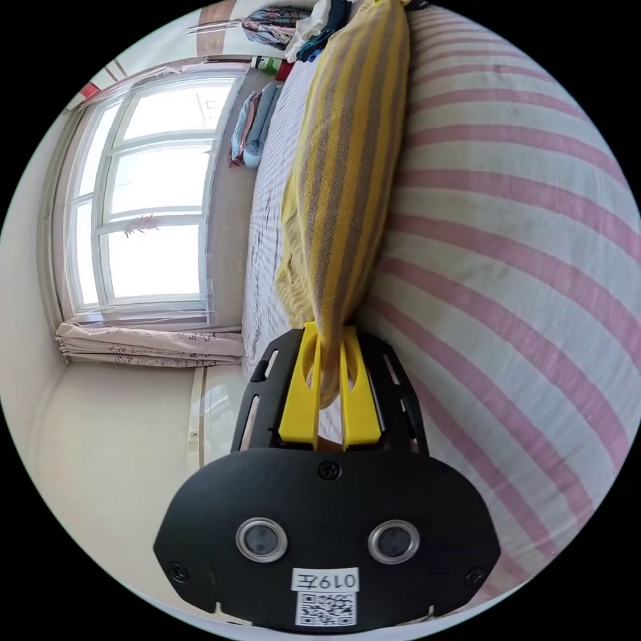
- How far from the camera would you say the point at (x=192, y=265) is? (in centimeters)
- ~193.5cm.
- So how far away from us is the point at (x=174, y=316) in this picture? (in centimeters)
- ~191.4cm.
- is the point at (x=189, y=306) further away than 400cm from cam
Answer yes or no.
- No.
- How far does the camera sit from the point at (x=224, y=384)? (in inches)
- ~75.8in.
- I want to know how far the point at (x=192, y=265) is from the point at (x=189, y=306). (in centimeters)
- ~52.2cm.
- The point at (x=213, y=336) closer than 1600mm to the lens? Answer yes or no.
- No.
